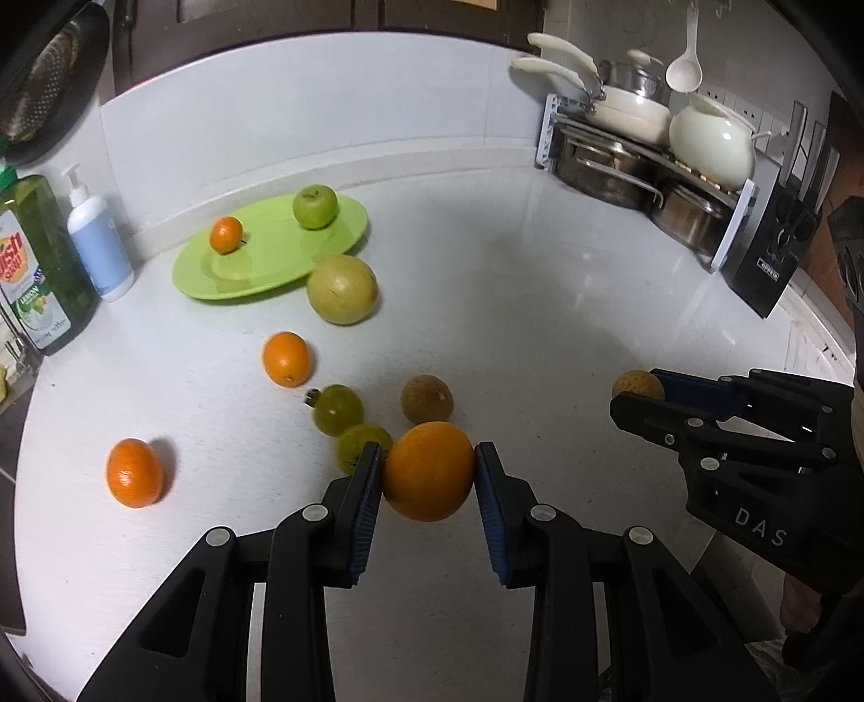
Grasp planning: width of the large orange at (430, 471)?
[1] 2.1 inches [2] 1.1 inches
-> 2
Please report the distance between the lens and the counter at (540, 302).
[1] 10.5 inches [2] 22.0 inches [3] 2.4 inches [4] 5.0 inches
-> 1
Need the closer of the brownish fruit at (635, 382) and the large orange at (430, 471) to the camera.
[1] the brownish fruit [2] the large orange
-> 2
